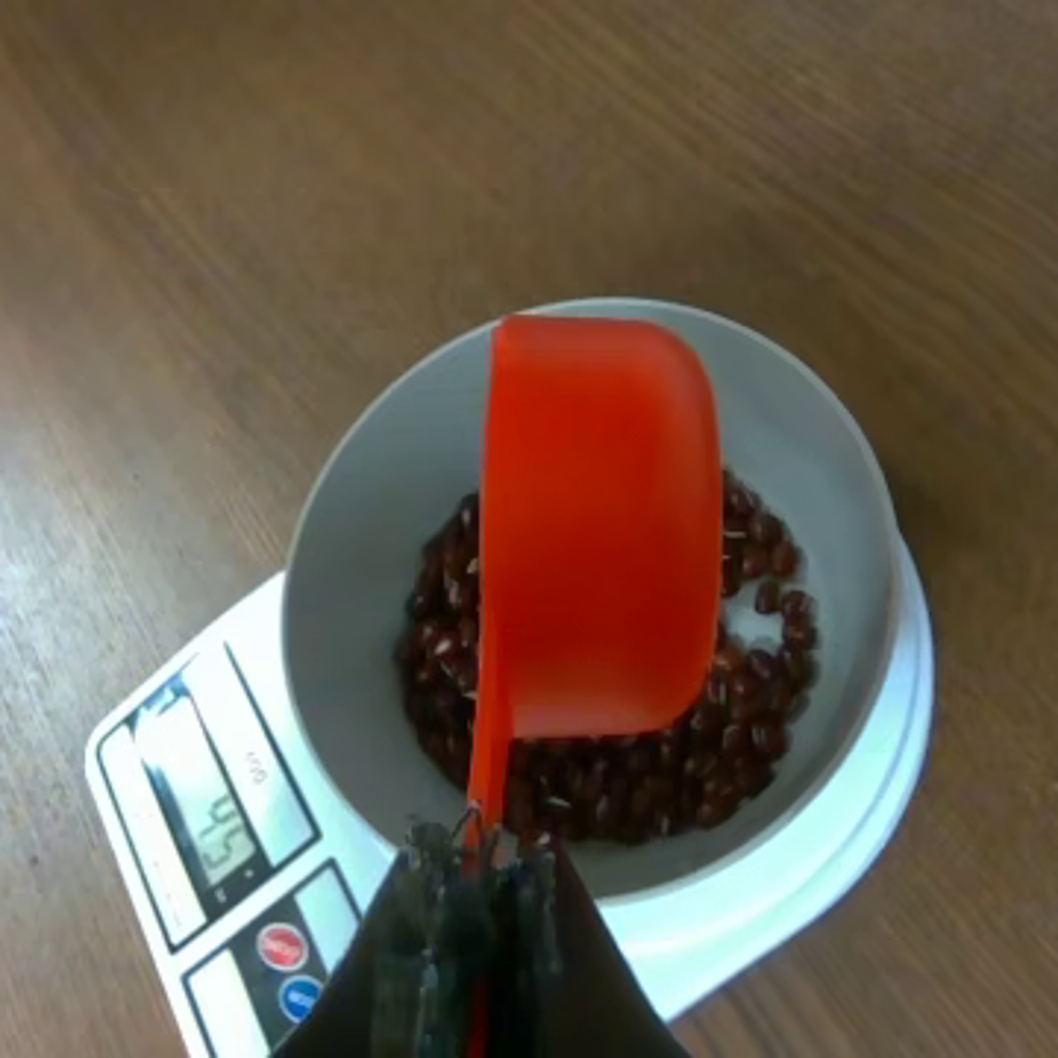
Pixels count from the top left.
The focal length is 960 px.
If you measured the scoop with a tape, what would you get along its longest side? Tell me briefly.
5.1 cm, roughly.
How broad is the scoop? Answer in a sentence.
I'd estimate 2.7 cm.
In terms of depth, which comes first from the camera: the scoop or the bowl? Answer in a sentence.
Pretty sure it's the scoop.
